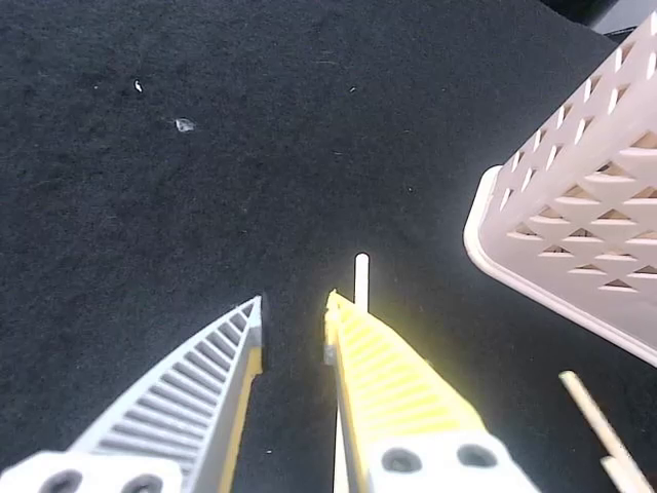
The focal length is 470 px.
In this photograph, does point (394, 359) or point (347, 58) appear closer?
point (394, 359)

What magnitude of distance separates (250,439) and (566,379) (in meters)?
0.147

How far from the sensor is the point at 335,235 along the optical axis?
219 millimetres

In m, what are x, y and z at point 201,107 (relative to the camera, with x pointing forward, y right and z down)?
(0.233, -0.057, -0.066)

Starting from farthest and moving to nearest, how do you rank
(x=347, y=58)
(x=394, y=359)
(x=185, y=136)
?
1. (x=347, y=58)
2. (x=185, y=136)
3. (x=394, y=359)

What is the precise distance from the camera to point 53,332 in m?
0.172

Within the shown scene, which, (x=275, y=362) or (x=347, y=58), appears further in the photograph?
(x=347, y=58)

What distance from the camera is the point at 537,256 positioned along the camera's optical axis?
206 millimetres

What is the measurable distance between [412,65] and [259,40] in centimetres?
9.3

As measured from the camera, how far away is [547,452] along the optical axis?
0.659 feet

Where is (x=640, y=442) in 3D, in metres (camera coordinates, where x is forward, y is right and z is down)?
(0.216, 0.150, 0.094)

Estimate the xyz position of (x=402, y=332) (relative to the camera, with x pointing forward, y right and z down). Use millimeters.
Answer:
(205, 38, 41)

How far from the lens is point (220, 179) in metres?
0.218

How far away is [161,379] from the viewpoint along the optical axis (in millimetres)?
96

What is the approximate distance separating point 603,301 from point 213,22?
0.242 meters

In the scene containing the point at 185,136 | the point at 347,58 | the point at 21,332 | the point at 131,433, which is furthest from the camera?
the point at 347,58

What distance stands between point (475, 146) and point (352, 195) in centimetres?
8.7

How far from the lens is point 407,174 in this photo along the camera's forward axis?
0.806ft

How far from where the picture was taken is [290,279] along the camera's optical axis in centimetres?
20.4

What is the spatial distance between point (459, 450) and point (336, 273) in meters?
0.134

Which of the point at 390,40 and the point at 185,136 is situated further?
the point at 390,40

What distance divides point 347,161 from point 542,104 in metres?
0.146

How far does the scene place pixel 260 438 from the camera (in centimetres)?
17.3
